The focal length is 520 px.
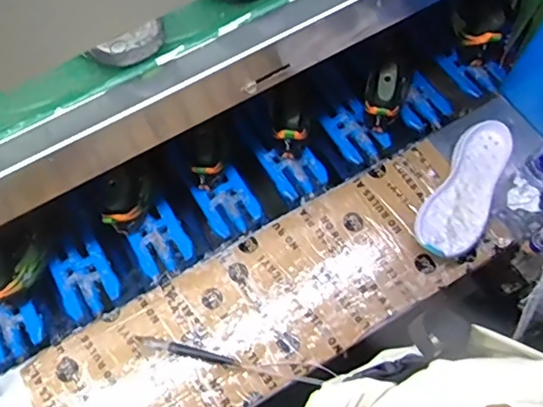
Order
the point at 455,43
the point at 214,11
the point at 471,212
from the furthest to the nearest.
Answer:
1. the point at 455,43
2. the point at 471,212
3. the point at 214,11

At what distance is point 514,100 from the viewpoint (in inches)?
45.70

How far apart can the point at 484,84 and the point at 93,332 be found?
91.6cm

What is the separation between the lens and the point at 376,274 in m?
0.874

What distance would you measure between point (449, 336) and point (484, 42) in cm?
70.3

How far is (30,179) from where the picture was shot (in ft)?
3.043

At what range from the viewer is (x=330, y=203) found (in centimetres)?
93.0

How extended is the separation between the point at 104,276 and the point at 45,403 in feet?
0.730

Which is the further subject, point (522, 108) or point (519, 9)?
point (522, 108)

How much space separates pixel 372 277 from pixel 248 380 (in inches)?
10.31

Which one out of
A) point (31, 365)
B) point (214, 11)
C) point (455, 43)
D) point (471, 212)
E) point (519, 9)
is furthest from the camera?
point (455, 43)

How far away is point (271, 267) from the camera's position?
2.886ft

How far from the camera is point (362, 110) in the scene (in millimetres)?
1064

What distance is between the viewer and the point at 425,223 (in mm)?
876

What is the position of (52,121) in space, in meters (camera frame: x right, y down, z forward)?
(-0.227, -0.085, 0.531)

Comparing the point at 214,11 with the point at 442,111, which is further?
the point at 442,111

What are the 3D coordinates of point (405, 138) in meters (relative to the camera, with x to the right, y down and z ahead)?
(0.272, -0.131, 1.064)

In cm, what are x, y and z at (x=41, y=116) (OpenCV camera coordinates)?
(-24.1, -9.2, 53.6)

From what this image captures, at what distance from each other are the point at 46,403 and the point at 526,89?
1.089m

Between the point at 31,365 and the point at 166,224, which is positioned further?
the point at 166,224

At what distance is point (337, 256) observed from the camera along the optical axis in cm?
89.0

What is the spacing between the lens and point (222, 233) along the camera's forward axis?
95.2 centimetres

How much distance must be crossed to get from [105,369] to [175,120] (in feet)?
1.581
